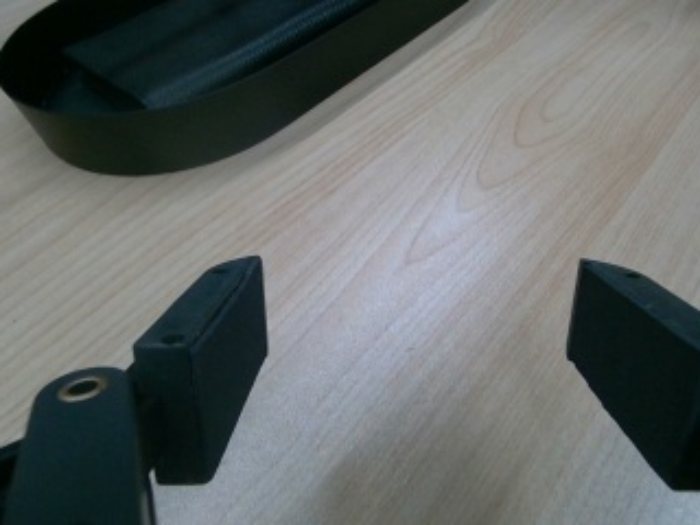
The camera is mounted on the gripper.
Depth estimate for point (558, 464), please. Measure in m. Reply in plain English.
Answer:
Point (558, 464) appears at a camera distance of 0.118 m.
What is the Euclidean distance between point (648, 162) and point (121, 136) (m)? Reply in plain English.
Answer:
Between point (648, 162) and point (121, 136), the distance is 0.208 m.
How far away from the viewer does point (121, 136) sit (m)? Reply in plain English.
Answer:
Relative to the camera, point (121, 136) sits at a depth of 0.193 m.
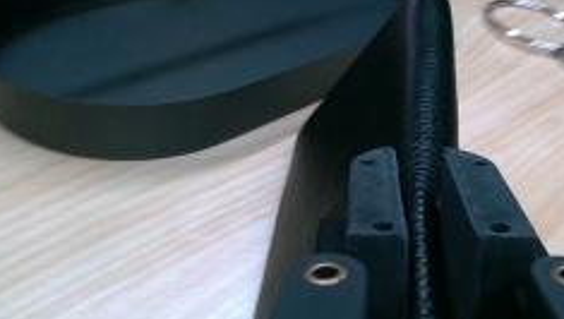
Depth estimate for point (73, 224), please. Measure in m. Reply in plain English.
Answer:
Point (73, 224) appears at a camera distance of 0.214 m.
What is the Euclidean distance between point (450, 286) and point (471, 315) (m)? Reply in plain English.
Answer:
Between point (450, 286) and point (471, 315), the distance is 0.012 m.
How far away from the viewer does point (450, 286) sit (m)? Reply in plain English.
Answer:
Relative to the camera, point (450, 286) sits at a depth of 0.088 m.
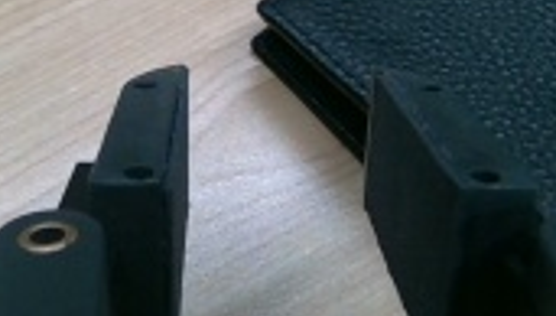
Depth estimate for point (434, 226), please. Measure in m. Reply in plain English.
Answer:
Point (434, 226) appears at a camera distance of 0.082 m.
What is the Euclidean distance between point (297, 236) and point (534, 219) (m)? Reply in plain English.
Answer:
Between point (297, 236) and point (534, 219), the distance is 0.065 m.
How far away from the viewer does point (521, 76) sit (m)? Reply in plain English.
Answer:
Relative to the camera, point (521, 76) sits at a depth of 0.142 m.
